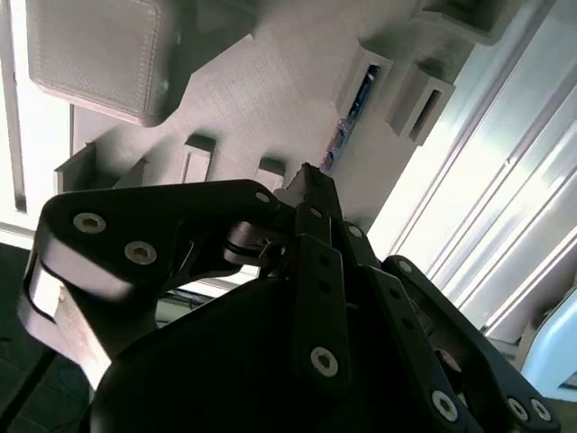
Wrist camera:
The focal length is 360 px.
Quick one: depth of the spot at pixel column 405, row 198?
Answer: 249 mm
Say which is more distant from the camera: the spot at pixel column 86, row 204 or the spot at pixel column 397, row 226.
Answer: The spot at pixel column 397, row 226
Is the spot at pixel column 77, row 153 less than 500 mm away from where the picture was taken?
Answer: Yes
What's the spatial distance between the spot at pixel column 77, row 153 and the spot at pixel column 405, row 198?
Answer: 215 mm
